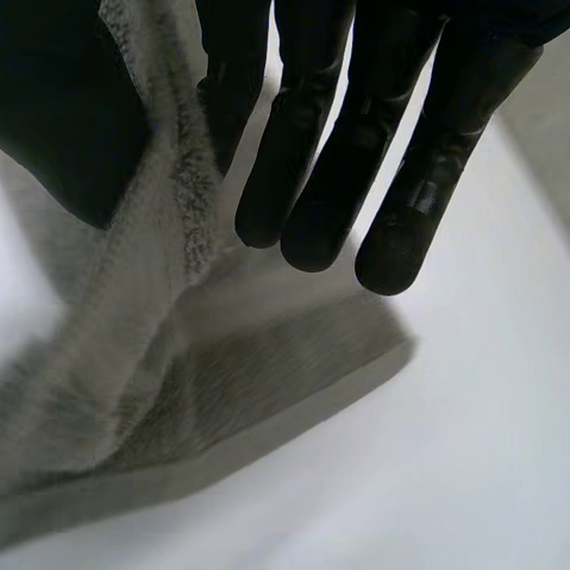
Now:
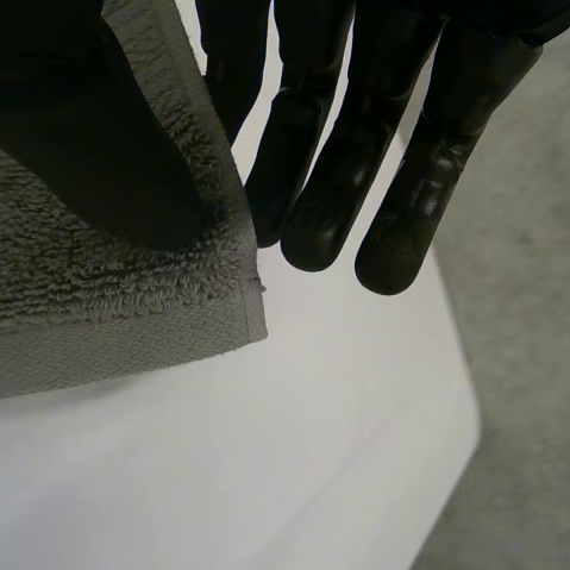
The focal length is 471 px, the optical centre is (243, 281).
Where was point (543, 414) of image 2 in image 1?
out of view
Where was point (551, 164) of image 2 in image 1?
out of view
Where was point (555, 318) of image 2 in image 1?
out of view
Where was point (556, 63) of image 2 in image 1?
out of view
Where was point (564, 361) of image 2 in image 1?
out of view
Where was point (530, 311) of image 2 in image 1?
out of view
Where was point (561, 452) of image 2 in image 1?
out of view
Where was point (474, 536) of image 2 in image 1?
out of view
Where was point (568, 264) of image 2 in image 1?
out of view
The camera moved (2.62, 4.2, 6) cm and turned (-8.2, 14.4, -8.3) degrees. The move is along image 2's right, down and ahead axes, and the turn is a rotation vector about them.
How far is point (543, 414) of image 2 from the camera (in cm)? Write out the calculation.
Match in image 1: out of view, so can't triangulate
Estimated depth ≈ 58.3 cm
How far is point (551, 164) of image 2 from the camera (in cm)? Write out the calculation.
Match in image 1: out of view, so can't triangulate
Estimated depth ≈ 52.3 cm
